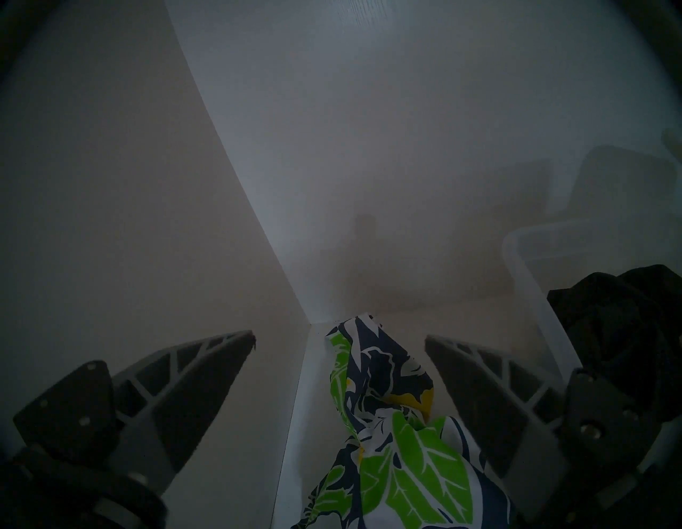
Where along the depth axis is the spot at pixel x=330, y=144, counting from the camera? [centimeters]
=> 36.7 centimeters
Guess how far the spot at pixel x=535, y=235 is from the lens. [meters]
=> 0.294 meters
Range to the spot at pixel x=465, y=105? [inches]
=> 12.7 inches
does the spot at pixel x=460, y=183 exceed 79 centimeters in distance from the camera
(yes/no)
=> no
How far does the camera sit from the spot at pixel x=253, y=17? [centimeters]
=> 27.2 centimeters
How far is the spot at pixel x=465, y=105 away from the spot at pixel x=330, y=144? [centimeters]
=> 19.4 centimeters
